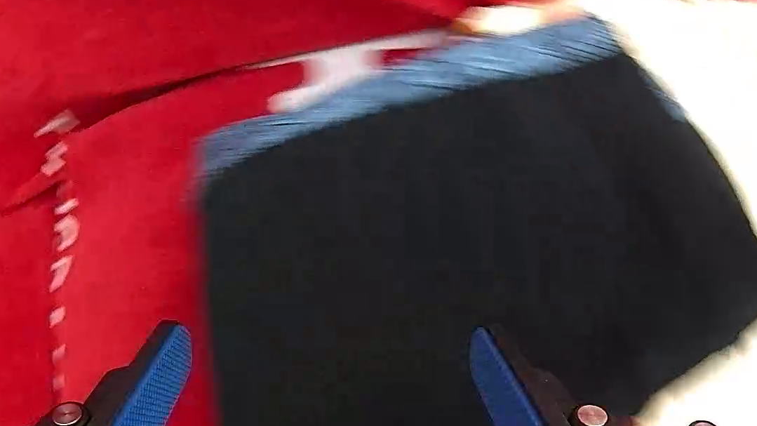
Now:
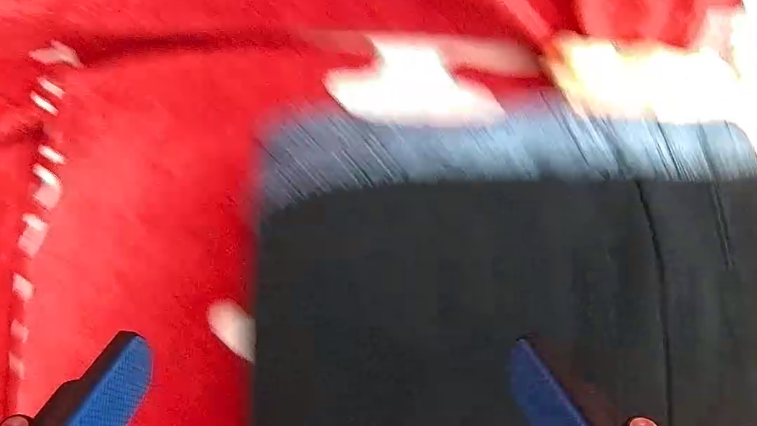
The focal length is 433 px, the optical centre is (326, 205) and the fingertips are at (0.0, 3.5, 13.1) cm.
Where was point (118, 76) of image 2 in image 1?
[110, 129]
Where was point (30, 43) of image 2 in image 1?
[33, 117]
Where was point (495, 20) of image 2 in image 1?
[401, 13]
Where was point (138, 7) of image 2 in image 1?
[111, 71]
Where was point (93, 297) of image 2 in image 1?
[113, 308]
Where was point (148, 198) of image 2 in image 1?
[149, 220]
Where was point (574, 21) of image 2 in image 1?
out of view
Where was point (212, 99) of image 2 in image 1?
[185, 131]
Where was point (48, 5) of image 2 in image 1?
[39, 84]
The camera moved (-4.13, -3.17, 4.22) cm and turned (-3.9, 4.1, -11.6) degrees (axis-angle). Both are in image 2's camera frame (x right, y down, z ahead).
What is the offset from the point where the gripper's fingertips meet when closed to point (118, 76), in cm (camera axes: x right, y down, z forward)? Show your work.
In image 1: (110, 129)
Lens distortion: too large to triangulate
Estimated depth: about 24.9 cm
Right of the camera: about -13.5 cm
Down from the camera: about -8.3 cm
Offset = (right, down, depth) - fingertips = (-13.5, -8.3, 24.9) - (0.0, 3.5, 13.1) = (-13.5, -11.8, 11.8) cm
Between the fingers? no
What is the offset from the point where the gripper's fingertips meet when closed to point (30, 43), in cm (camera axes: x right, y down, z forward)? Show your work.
In image 1: (33, 117)
Lens distortion: too large to triangulate
Estimated depth: about 23.1 cm
Right of the camera: about -20.3 cm
Down from the camera: about -11.1 cm
Offset = (right, down, depth) - fingertips = (-20.3, -11.1, 23.1) - (0.0, 3.5, 13.1) = (-20.3, -14.6, 10.0) cm
Between the fingers? no
